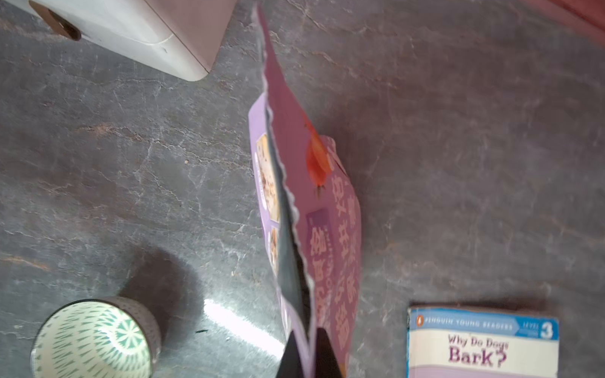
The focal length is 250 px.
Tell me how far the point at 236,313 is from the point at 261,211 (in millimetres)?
118

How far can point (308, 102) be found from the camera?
0.30 metres

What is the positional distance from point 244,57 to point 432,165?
245 mm

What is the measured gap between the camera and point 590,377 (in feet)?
0.92

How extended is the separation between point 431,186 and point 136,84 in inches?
14.16

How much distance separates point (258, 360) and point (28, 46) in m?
0.44

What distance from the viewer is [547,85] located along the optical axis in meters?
0.29

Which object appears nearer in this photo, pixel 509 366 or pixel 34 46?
pixel 509 366

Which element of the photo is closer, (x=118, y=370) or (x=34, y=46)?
(x=118, y=370)

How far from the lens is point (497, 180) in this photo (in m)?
0.29

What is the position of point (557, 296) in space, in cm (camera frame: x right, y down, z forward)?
(29.3, 11.5, 28.4)

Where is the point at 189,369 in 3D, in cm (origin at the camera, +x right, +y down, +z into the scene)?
(-13.5, 20.1, 29.8)

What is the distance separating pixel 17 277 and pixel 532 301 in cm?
60.8

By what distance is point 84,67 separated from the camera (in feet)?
1.00

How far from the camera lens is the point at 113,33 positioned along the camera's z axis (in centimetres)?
23.0

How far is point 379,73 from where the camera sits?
0.29 m

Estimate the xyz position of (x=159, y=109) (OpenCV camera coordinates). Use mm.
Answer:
(-166, -86, 302)

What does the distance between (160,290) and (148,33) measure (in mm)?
250

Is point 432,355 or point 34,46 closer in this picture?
point 432,355

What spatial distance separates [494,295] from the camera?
0.940ft

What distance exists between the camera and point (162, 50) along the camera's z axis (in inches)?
9.29
